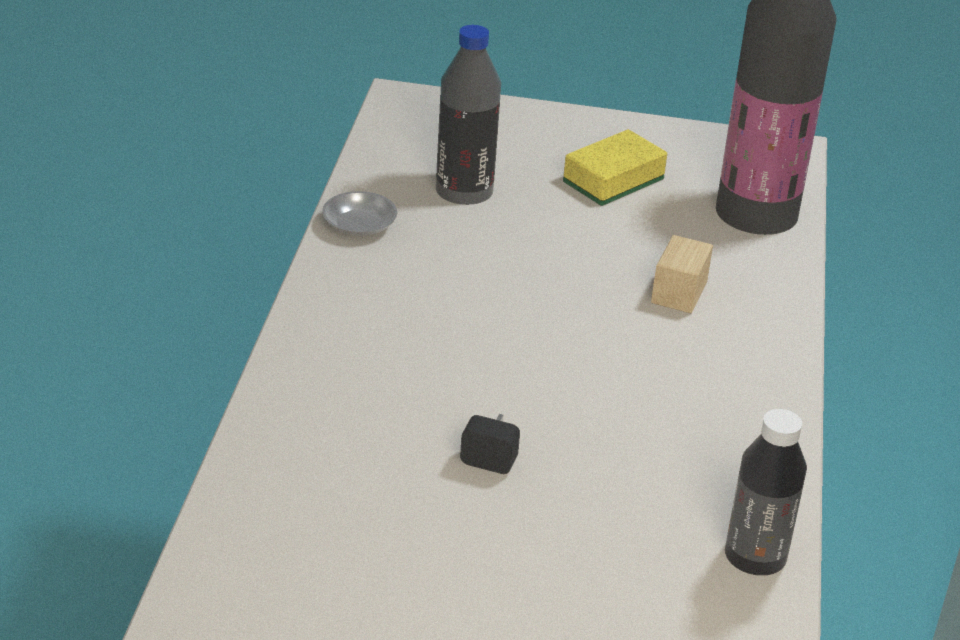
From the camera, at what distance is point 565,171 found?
1.923 metres

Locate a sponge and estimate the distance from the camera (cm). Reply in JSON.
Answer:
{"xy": [614, 167], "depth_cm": 189.7}

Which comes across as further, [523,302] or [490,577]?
[523,302]

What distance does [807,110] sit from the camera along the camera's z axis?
5.886 ft

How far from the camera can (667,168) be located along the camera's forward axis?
1.970m

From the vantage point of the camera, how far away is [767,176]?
1.831 metres

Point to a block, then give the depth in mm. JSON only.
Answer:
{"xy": [681, 274], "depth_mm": 1728}

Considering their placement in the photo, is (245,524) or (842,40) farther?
(842,40)

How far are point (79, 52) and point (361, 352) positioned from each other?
2.296 m

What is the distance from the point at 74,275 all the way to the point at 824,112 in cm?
159.3

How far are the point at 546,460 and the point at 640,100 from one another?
7.447ft

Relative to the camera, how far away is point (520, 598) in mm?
1423

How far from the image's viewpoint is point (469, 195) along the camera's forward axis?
1.880 metres

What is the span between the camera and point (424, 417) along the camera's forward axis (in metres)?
1.598

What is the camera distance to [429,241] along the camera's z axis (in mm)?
1826

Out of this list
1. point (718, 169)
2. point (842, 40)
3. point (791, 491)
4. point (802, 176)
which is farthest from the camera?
point (842, 40)

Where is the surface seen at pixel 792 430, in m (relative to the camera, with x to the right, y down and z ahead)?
(0.242, 0.085, 1.389)

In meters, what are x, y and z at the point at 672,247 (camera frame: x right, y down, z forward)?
(0.188, -0.071, 1.757)

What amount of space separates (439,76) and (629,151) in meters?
1.891
